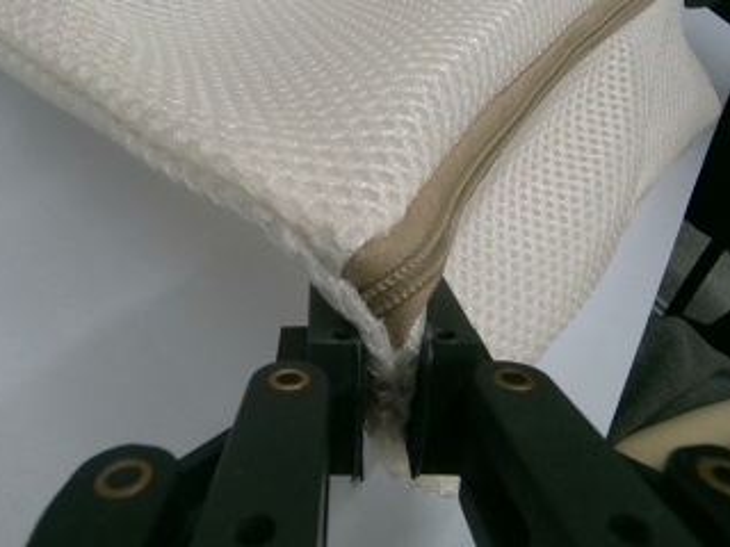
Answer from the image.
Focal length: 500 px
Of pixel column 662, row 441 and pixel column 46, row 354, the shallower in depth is pixel column 46, row 354.
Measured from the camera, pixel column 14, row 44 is 9 centimeters away.
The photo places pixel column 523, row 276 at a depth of 12 centimeters.
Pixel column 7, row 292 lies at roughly 10 centimeters from the camera.
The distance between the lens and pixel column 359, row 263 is 8 centimeters.
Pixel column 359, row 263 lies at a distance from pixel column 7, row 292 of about 8 centimeters.
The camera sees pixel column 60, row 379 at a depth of 10 centimeters.
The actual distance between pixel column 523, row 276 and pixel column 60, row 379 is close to 11 centimeters.
